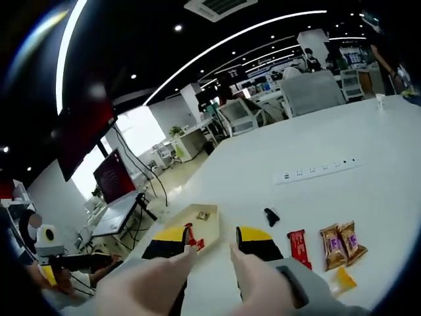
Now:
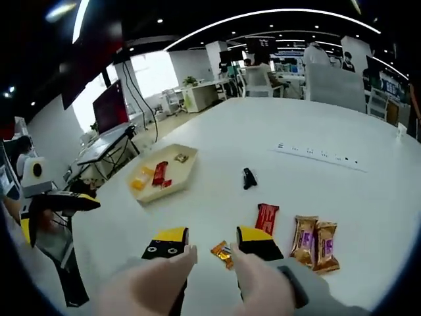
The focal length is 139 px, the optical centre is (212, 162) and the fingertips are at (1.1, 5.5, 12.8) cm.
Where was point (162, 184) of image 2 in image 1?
[195, 245]
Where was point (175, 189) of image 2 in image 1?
[210, 246]
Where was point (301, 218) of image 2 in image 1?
[325, 230]
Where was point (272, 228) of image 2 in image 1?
[305, 249]
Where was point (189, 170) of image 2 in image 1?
[218, 227]
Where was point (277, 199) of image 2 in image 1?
[300, 223]
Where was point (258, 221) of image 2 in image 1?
[292, 248]
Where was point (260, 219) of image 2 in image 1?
[293, 245]
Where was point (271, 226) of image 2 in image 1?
[304, 247]
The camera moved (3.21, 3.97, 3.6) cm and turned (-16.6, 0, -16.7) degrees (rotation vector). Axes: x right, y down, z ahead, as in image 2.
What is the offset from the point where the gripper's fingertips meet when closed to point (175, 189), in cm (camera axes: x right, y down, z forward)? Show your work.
In image 1: (210, 246)
Lens distortion: too large to triangulate
Depth by eye ≈ 28.1 cm
Right of the camera ≈ -7.7 cm
Down from the camera ≈ 5.6 cm
Offset = (right, down, depth) - fingertips = (-7.7, 5.6, 28.1) - (1.1, 5.5, 12.8) = (-8.8, 0.1, 15.3) cm
Between the fingers? no
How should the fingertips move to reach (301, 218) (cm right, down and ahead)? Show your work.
In image 1: (325, 230)
Lens distortion: too large to triangulate
Depth by eye ≈ 16.8 cm
Right of the camera ≈ 13.5 cm
Down from the camera ≈ 8.6 cm
Offset = (right, down, depth) - fingertips = (13.5, 8.6, 16.8) - (1.1, 5.5, 12.8) = (12.4, 3.1, 4.0) cm
Between the fingers? no
